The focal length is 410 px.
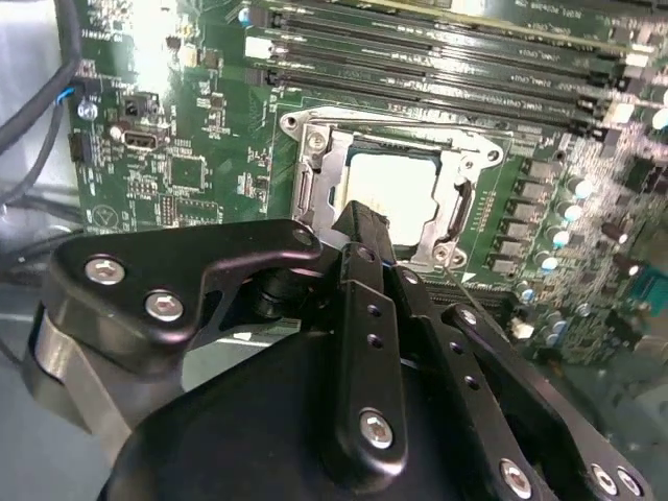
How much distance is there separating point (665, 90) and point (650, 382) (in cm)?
14.2

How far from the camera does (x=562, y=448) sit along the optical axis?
85 mm

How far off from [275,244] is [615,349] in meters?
0.244

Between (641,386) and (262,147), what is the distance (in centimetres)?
22.4

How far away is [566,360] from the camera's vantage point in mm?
257

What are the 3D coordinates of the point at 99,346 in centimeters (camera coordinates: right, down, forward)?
(-3.8, 1.6, 6.7)

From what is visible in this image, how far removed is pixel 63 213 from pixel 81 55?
88 mm

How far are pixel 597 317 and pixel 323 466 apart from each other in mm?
241

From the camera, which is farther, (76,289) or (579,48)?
(579,48)

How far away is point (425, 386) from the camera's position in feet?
0.288

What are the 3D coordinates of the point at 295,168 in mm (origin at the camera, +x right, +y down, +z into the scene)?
(-17, -37, 193)

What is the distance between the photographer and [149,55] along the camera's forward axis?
0.172 metres

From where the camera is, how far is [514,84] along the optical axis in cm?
17.7

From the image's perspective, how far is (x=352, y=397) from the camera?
66mm

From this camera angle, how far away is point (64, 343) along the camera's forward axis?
6.9 centimetres

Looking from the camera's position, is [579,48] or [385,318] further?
[579,48]

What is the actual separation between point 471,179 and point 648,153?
87mm

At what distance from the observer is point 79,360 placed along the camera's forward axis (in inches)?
2.62

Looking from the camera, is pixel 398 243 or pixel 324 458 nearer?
pixel 324 458

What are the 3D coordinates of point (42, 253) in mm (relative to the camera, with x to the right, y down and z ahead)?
(-157, 3, 221)

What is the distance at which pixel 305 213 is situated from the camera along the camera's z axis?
200mm

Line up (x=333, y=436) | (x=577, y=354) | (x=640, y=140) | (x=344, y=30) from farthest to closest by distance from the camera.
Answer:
1. (x=577, y=354)
2. (x=640, y=140)
3. (x=344, y=30)
4. (x=333, y=436)

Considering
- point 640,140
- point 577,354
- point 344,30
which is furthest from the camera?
point 577,354
